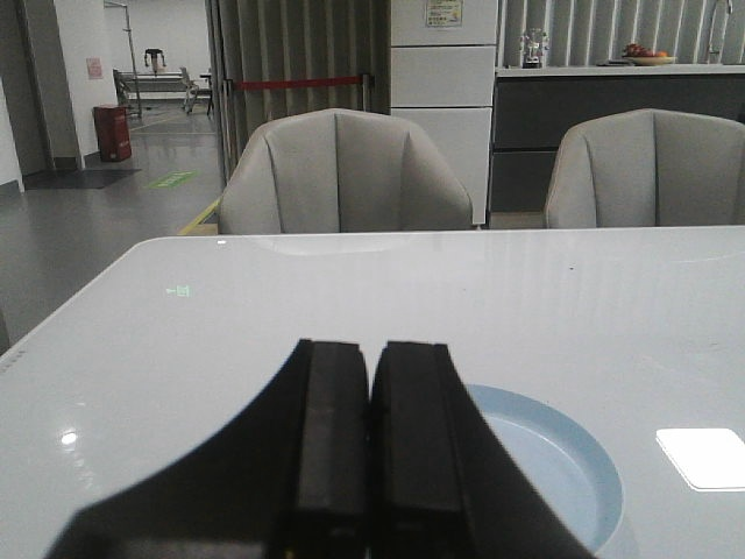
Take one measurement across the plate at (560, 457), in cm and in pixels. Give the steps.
Actual size ≈ 12.7 cm
Opposite edges: (508, 391), (616, 527)
Size in pixels = √((616 − 508)² + (527 − 391)²) = 174 px
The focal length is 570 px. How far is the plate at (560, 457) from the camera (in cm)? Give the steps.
Depth = focal length × actual size ÷ size in pixels = 570 × 12.7 ÷ 174 = 41.6 cm
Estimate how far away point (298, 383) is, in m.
0.099
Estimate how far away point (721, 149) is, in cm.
105.4
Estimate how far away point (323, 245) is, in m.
0.858
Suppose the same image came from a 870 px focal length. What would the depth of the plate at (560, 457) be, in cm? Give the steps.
Depth = focal length × actual size ÷ size in pixels = 870 × 12.7 ÷ 174 = 63.5 cm
